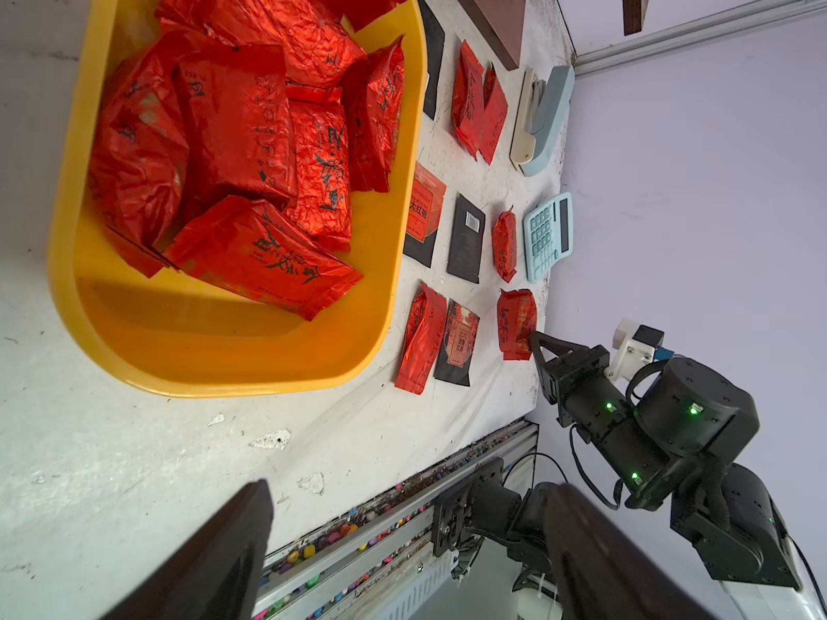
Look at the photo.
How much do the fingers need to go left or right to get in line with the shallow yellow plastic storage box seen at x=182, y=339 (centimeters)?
left by 12.4 cm

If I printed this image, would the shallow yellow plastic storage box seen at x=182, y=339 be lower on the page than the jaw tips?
no

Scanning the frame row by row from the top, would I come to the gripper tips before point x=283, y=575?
yes

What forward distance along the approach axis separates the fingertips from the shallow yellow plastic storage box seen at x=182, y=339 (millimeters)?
approx. 97 mm

